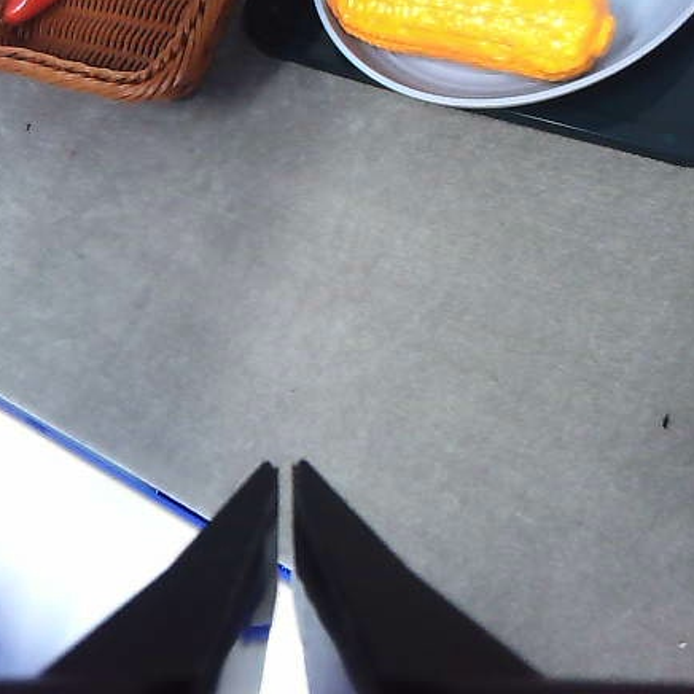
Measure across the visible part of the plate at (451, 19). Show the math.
Physical span ≈ 16.4 cm
Edge pixels: (320, 19), (686, 19)
Apparent span = 686 − 320 = 366 px
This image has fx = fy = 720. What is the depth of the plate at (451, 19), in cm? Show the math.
Distance from the camera = focal length × physical span ÷ apparent span = 720 × 16.4 ÷ 366 = 32.3 cm
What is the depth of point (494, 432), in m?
0.314
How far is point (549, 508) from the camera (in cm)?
29.9
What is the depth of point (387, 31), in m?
0.343
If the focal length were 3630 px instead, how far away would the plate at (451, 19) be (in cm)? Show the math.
Distance from the camera = focal length × physical span ÷ apparent span = 3630 × 16.4 ÷ 366 = 162.7 cm
